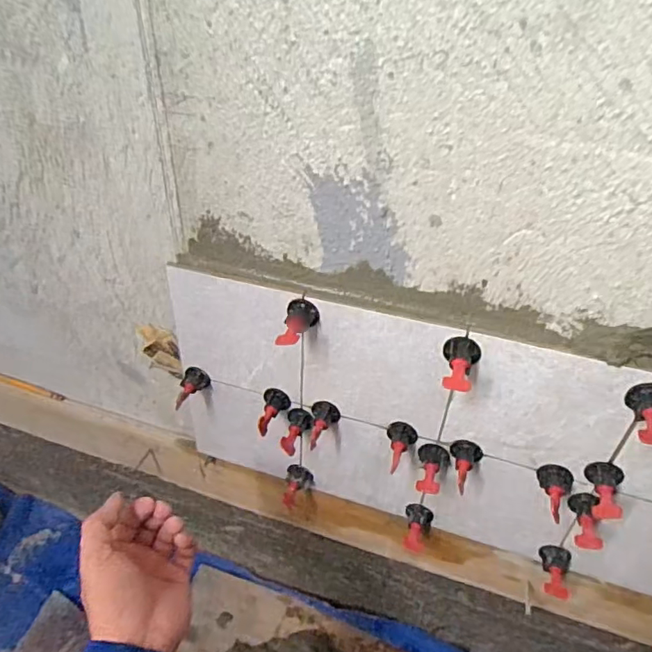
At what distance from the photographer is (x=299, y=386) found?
1.848 feet

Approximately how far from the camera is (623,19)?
0.32 meters

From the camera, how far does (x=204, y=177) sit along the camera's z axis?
0.47 meters

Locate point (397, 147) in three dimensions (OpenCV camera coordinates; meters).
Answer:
(0.054, -0.136, 0.399)

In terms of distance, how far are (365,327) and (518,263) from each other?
0.14 meters

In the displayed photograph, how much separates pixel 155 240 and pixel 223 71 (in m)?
0.19

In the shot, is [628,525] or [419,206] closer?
[419,206]

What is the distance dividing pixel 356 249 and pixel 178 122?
0.19m

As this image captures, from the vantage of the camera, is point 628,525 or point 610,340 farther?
point 628,525

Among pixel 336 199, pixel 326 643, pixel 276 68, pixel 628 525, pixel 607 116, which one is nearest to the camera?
pixel 607 116

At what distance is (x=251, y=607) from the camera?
933 mm

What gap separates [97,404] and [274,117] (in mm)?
533

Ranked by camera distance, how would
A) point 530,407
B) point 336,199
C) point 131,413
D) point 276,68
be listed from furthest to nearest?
1. point 131,413
2. point 530,407
3. point 336,199
4. point 276,68

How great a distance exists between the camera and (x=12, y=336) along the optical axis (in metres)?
0.75

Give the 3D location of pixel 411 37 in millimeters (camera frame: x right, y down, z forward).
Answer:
(57, -194, 352)

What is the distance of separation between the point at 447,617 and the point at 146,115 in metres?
0.80

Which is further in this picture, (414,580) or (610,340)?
(414,580)

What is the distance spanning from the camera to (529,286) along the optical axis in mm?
436

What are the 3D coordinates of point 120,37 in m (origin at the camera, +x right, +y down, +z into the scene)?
(-0.166, -0.234, 0.409)

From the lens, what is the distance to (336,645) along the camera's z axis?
0.87m

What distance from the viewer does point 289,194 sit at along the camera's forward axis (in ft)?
1.48

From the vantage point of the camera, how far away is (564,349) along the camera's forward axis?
451mm

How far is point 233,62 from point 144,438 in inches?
21.31
